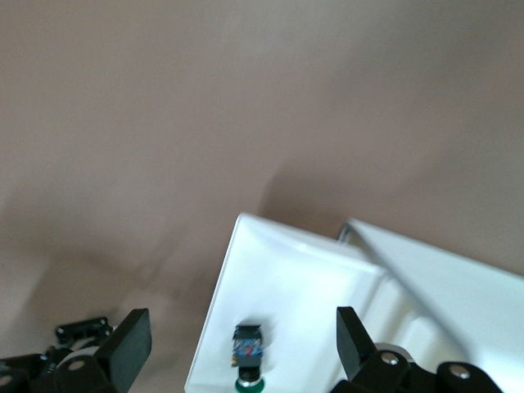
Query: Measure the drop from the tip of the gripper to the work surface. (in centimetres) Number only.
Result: 28.5
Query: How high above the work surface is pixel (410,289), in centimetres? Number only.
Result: 20.4
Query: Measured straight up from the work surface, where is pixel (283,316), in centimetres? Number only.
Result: 7.1
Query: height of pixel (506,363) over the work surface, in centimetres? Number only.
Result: 26.9
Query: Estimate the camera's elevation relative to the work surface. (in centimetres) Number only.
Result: 43.0
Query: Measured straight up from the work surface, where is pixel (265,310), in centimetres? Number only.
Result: 7.0
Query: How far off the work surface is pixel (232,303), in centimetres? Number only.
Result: 7.0
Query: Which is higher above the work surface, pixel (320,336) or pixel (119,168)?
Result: pixel (320,336)
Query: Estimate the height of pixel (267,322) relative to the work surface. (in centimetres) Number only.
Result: 7.0
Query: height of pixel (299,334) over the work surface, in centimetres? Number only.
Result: 7.2
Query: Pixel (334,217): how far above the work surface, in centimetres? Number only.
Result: 0.0
